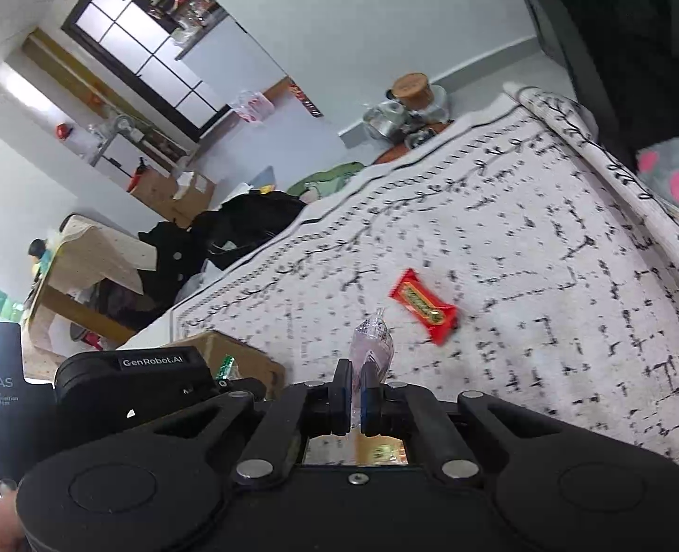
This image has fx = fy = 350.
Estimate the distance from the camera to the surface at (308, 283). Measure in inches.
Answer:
16.1 inches
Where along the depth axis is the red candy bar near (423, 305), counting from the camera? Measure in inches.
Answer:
11.1 inches
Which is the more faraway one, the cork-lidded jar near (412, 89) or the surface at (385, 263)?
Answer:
the cork-lidded jar near (412, 89)
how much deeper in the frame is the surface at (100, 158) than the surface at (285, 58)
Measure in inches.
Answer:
42.5 inches
